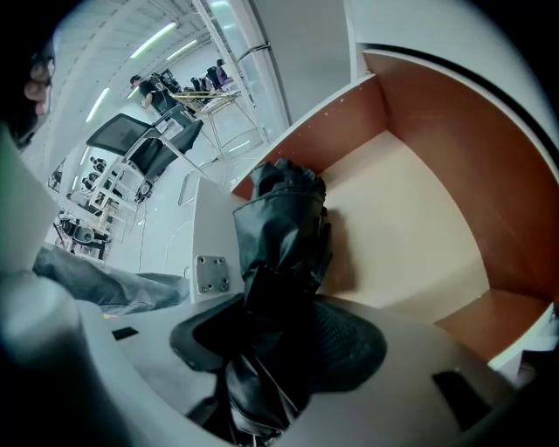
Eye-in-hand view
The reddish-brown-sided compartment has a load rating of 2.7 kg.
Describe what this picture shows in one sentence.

A wrist or gripper camera looks down on a black folded umbrella in front of an open compartment with a pale base and reddish-brown sides, with a bright workspace and a person in the background.

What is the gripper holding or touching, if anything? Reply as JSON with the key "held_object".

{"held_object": "black folded umbrella"}

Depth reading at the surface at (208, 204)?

16.5 cm from the camera.

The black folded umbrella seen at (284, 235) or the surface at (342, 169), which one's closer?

The black folded umbrella seen at (284, 235) is the nearer one.

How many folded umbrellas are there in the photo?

One umbrella

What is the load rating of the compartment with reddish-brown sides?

2.7 kg

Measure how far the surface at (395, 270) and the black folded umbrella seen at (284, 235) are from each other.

approx 13.8 cm

